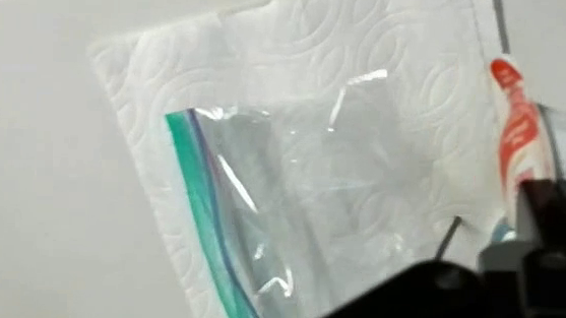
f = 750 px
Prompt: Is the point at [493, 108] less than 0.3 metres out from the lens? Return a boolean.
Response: false

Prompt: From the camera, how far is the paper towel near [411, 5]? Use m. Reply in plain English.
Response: Roughly 0.353 metres.

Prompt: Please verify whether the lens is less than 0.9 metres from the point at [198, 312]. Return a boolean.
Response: true

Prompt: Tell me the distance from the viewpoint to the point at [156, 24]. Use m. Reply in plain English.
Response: 0.362 metres or so.

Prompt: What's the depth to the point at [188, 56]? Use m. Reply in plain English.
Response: About 0.361 metres from the camera.

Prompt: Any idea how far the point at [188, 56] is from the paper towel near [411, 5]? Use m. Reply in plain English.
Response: Roughly 0.108 metres in a straight line.

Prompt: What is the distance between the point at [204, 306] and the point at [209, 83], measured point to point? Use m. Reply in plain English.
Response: That's roughly 0.120 metres.

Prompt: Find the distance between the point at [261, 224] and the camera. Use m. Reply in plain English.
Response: Around 0.388 metres.

